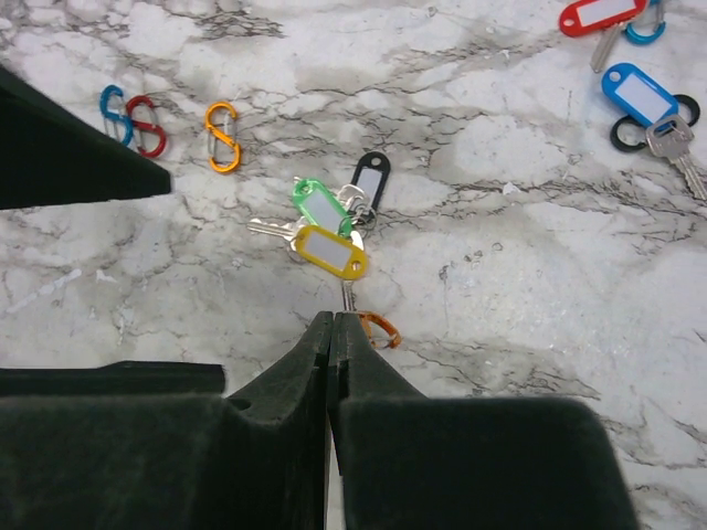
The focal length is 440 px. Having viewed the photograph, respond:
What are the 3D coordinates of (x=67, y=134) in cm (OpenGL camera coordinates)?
(-10.1, 4.7, -15.1)

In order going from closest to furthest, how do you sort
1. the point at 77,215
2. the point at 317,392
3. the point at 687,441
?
1. the point at 317,392
2. the point at 687,441
3. the point at 77,215

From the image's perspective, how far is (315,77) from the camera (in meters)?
0.296

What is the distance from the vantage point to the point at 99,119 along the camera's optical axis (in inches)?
12.45

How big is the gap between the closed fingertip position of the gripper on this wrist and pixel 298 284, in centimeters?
13.1

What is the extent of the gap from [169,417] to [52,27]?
42.4 cm

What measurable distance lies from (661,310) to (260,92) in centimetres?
28.6

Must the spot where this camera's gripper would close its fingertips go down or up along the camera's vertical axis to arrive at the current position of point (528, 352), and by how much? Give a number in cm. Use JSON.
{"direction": "down", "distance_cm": 3.1}

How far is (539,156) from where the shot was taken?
266 millimetres

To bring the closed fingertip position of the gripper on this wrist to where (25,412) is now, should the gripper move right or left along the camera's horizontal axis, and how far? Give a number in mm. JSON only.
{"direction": "left", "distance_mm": 19}

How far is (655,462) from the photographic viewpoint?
23.3cm

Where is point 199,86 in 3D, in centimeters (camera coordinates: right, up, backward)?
(-11.1, 12.9, -30.8)

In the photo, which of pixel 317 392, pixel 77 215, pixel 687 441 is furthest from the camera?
pixel 77 215

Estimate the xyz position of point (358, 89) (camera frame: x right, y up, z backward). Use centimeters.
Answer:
(0.2, 11.8, -29.0)

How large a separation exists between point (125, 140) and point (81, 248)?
8.2 cm

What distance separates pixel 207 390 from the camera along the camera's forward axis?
0.451ft

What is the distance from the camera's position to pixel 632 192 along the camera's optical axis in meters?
0.255

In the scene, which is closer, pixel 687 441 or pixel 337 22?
pixel 687 441

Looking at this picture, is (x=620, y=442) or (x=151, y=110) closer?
(x=620, y=442)

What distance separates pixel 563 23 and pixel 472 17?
0.058 metres

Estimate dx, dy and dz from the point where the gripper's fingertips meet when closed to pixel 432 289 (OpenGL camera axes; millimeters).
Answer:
(53, 4, -115)

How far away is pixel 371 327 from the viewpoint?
0.872 feet

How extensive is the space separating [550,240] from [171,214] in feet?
0.807

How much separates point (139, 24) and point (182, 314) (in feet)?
0.729

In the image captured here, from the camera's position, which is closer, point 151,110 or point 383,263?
point 383,263

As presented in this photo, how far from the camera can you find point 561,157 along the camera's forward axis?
264mm

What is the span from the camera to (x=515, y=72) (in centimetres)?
27.6
